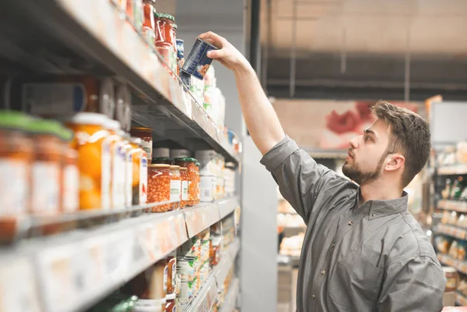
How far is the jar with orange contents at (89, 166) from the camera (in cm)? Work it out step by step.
Edges: (85, 112), (93, 209)
Physical span ~ 17.8 cm
Span in the image = sqrt((93 - 85)**2 + (209 - 112)**2) = 97 px
Focal length ~ 520 px
Distance = focal length * physical span / span in the image = 520 * 17.8 / 97 = 95.4 cm
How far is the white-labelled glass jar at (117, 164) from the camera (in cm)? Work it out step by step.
Edges: (115, 120), (119, 208)
Physical span ~ 17.5 cm
Span in the image = sqrt((119 - 115)**2 + (208 - 120)**2) = 88 px
Distance = focal length * physical span / span in the image = 520 * 17.5 / 88 = 103.4 cm
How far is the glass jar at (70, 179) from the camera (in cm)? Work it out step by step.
Edges: (70, 145), (70, 212)
Physical span ~ 10.5 cm
Span in the image = 212 - 145 = 67 px
Distance = focal length * physical span / span in the image = 520 * 10.5 / 67 = 81.5 cm
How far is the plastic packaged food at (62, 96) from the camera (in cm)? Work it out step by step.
Edges: (9, 98), (114, 98)
Physical span ~ 20.8 cm
Span in the image = 114 - 9 = 105 px
Distance = focal length * physical span / span in the image = 520 * 20.8 / 105 = 103.0 cm
